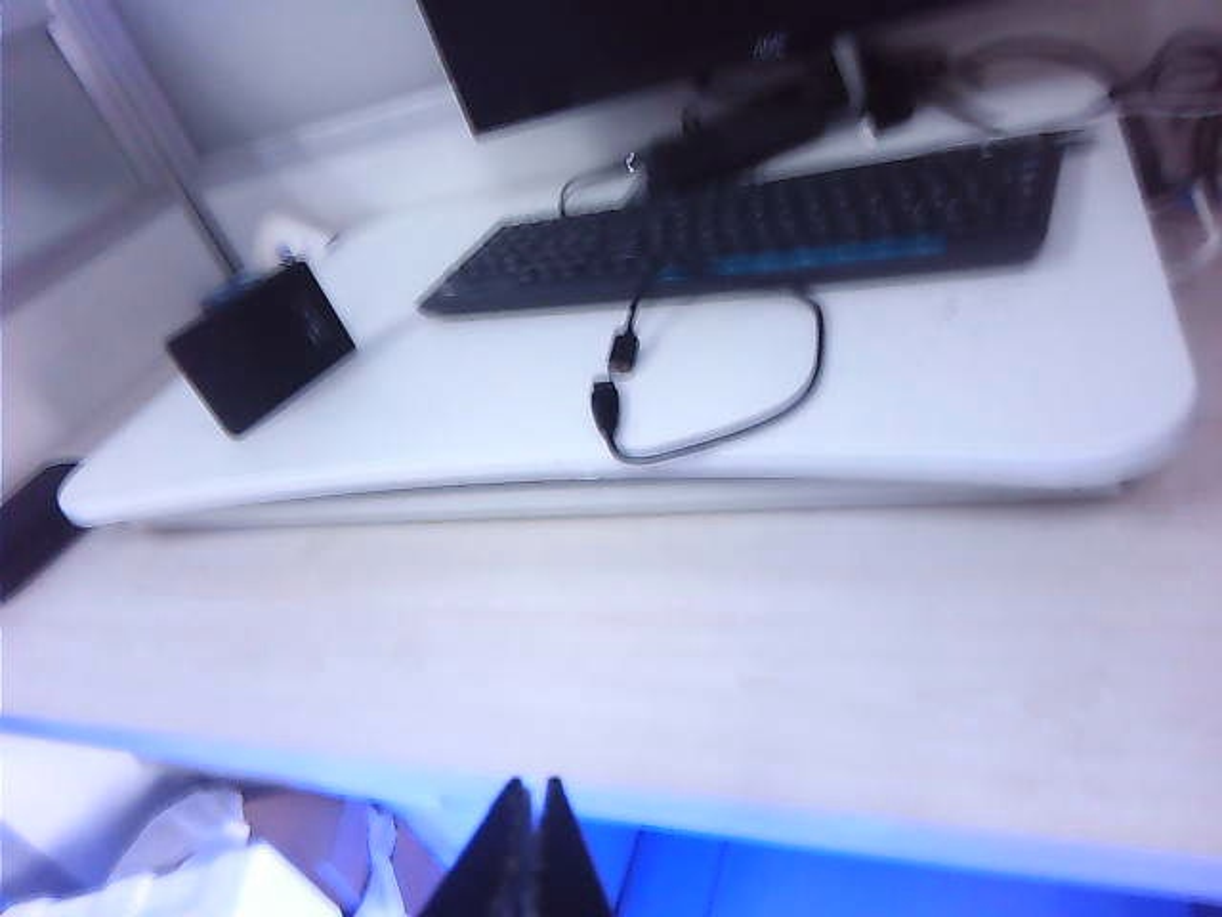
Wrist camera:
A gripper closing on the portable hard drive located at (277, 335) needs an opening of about 0.081 m.
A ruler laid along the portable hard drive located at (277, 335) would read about 0.115 m.
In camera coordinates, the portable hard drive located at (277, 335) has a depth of 0.632 m.
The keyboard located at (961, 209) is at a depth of 0.494 m.
